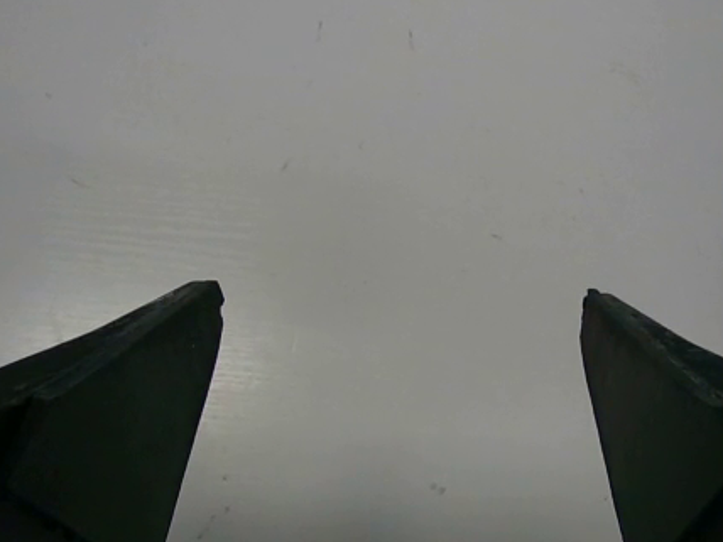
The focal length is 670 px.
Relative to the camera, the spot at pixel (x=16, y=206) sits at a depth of 37 cm.
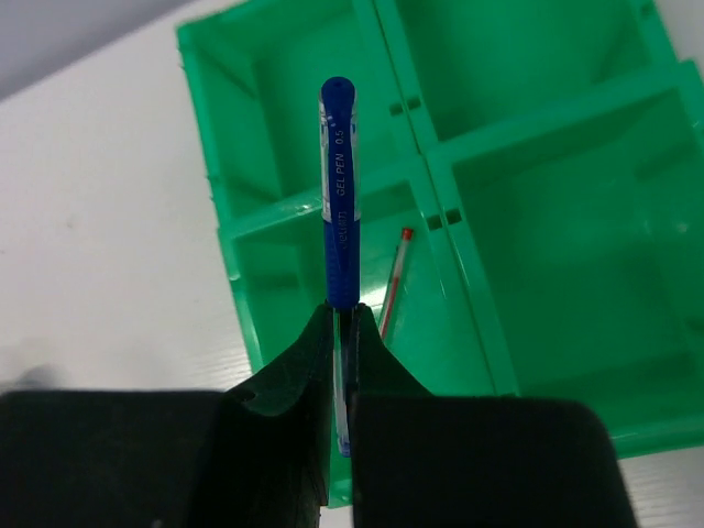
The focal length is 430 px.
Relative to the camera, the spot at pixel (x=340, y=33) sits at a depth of 32 cm.
